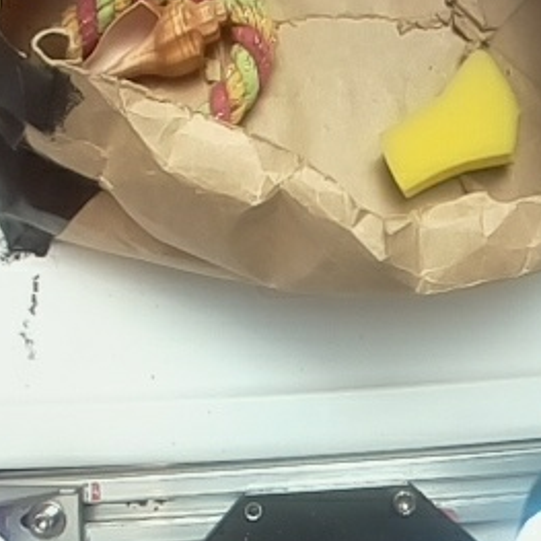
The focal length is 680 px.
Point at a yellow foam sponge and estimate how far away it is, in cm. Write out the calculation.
Position in the image: (463, 132)
Endpoints: (401, 188), (511, 89)
Span in pixels = √((511 − 401)² + (188 − 89)²) = 148 px
Physical span ≈ 6.0 cm
Distance = focal length × physical span ÷ span in pixels = 680 × 6.0 ÷ 148 = 27.6 cm
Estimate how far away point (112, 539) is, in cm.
28.7
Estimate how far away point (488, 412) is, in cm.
28.2
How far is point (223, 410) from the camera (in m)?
0.288
